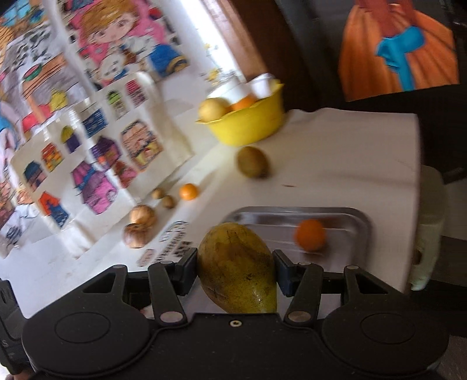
Work out which of the orange near (310, 235) and the yellow-green mango near (238, 267) is closer to the camera.
Answer:
That would be the yellow-green mango.
Tell me how wide the orange near (310, 235) is. (in meters)
Answer:
Around 0.035 metres across.
Depth of the tray near (350, 213) from the viewer, in meters?
Answer:
It's 0.207 metres away.
